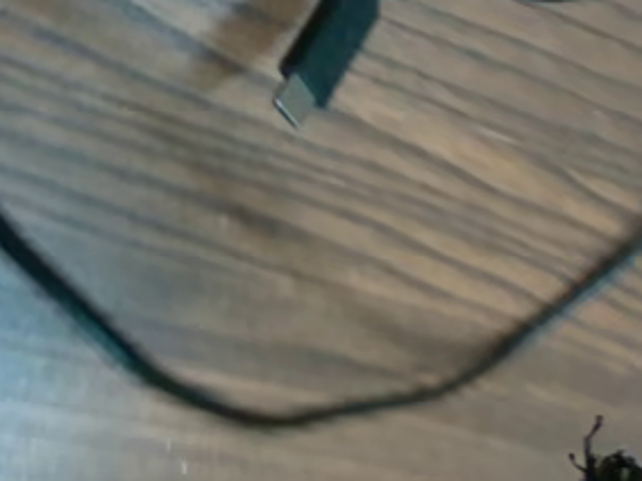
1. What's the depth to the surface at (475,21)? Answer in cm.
17.7 cm
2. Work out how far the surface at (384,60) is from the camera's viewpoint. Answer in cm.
17.3 cm
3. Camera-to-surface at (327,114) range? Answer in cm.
17.4 cm
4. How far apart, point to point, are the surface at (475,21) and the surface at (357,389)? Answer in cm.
10.6 cm
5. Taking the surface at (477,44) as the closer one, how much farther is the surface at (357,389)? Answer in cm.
3.6 cm
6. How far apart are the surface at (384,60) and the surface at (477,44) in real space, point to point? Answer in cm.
2.5 cm
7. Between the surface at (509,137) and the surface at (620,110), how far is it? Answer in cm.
3.5 cm
